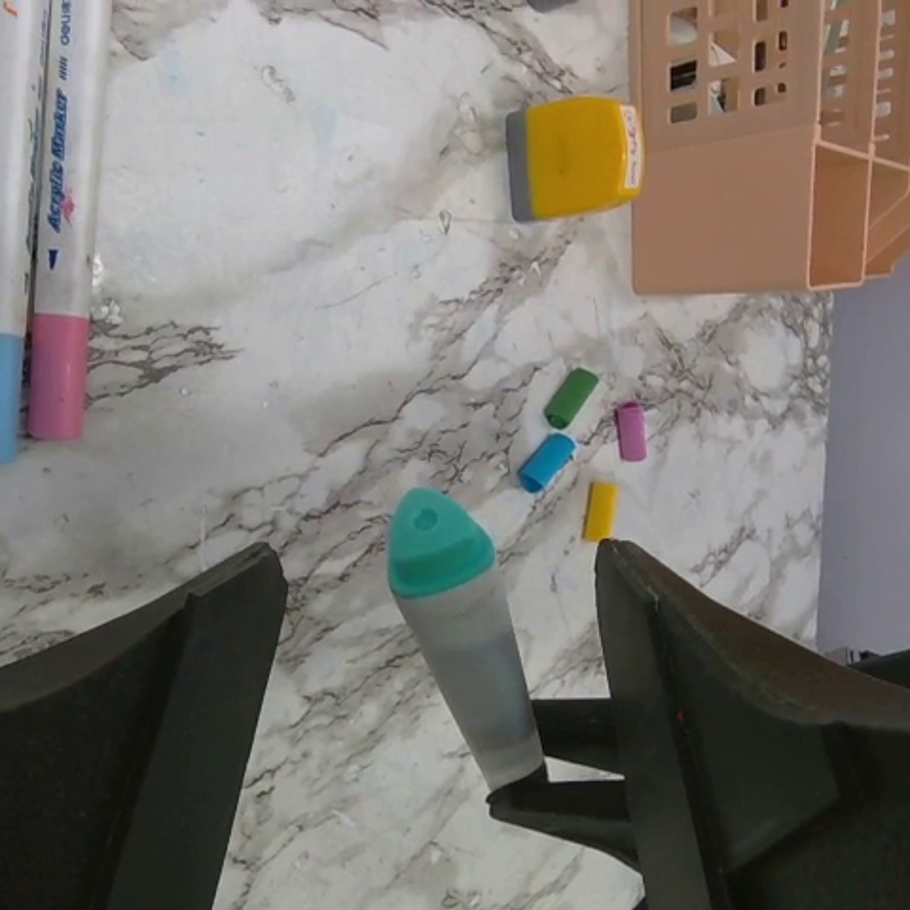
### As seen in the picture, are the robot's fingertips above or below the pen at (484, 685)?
Above.

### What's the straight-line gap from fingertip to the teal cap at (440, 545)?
Approximately 2.6 in.

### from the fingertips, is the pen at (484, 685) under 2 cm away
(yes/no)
No.

